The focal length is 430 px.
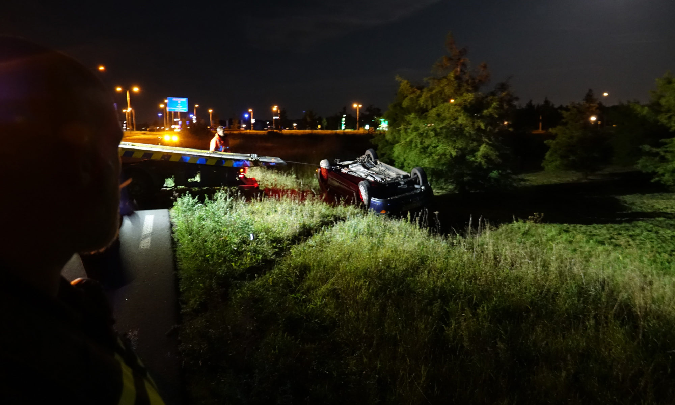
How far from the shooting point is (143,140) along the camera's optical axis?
31.1 meters

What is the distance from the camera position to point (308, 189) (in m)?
13.8

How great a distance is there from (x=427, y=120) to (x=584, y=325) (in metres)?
10.7

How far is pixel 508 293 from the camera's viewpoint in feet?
17.0

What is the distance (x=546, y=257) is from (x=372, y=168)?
18.8ft

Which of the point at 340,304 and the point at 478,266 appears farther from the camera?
the point at 478,266

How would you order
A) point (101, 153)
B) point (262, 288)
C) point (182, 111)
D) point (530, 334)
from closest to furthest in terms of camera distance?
point (101, 153)
point (530, 334)
point (262, 288)
point (182, 111)

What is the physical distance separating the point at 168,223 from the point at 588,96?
69.1 ft

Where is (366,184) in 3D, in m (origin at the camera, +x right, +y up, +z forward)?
(0.66, 0.41, 9.83)

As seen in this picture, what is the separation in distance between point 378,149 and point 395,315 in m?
14.0

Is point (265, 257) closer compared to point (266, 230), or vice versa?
point (265, 257)

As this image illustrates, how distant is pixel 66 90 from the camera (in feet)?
2.43

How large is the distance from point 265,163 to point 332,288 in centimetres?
497

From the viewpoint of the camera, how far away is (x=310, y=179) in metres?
16.8

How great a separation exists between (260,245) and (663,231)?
9895 millimetres

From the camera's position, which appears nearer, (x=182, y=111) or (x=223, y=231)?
(x=223, y=231)

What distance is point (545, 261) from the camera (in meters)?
6.80

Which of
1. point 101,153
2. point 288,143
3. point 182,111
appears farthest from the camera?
point 182,111

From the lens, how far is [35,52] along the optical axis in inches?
28.9

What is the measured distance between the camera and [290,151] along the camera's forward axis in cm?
3114

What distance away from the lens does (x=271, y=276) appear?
5.50 metres

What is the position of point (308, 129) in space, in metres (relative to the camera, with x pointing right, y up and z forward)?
(-5.25, 13.24, 77.69)

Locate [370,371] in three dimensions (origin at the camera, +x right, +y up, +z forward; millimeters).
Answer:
(279, -1448, 3656)
